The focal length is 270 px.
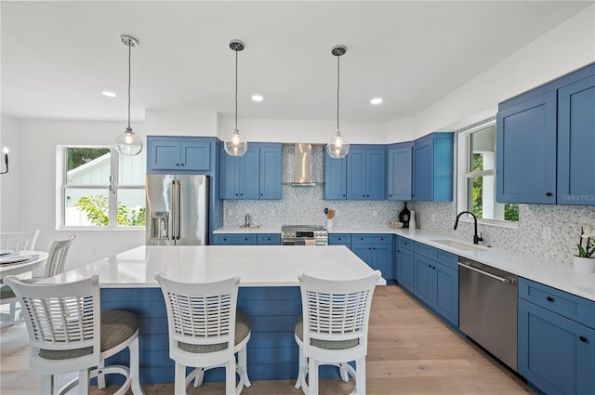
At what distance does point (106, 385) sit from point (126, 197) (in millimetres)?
3645

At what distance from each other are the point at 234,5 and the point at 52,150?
4.81 meters

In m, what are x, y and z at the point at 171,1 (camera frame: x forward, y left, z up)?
(1.78, 0.85, 1.32)

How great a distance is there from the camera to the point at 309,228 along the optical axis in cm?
434

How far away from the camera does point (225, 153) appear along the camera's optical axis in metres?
4.46

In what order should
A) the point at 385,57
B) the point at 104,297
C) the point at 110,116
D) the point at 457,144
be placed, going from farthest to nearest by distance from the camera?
the point at 110,116 → the point at 457,144 → the point at 385,57 → the point at 104,297

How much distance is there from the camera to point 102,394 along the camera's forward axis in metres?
1.88

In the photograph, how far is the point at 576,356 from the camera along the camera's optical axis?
160 cm

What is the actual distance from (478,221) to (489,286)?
1305mm

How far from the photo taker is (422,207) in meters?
4.52

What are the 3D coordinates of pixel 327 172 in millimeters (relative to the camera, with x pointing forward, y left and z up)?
(4578, -521, 432)

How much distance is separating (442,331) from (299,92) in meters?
3.18

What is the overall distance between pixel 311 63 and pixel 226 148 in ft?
3.86

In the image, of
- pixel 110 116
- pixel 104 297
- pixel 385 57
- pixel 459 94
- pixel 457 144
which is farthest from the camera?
pixel 110 116

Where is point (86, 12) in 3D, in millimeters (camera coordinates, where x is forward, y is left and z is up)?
(1913, 1516, 1332)

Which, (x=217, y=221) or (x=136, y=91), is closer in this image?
(x=136, y=91)

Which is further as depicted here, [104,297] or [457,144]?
[457,144]

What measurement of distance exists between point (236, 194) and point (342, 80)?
243cm

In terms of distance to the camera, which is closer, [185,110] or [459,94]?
[459,94]

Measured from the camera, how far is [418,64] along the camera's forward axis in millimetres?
2604

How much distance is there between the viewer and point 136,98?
3510mm

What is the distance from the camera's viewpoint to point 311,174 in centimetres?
459

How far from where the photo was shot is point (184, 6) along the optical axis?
1.84 metres
